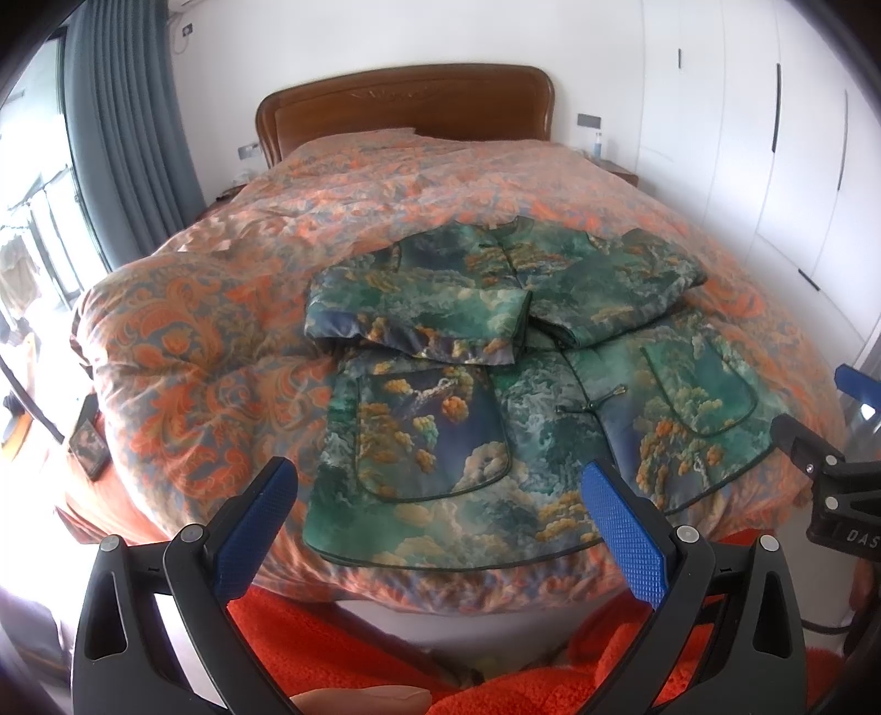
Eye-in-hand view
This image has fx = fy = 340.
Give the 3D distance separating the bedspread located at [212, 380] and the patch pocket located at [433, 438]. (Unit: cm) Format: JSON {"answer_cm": 28.5}
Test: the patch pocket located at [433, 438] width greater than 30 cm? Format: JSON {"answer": false}
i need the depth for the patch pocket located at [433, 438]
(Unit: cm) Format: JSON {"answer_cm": 30.9}
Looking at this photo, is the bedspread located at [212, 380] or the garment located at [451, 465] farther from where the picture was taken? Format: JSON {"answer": "bedspread"}
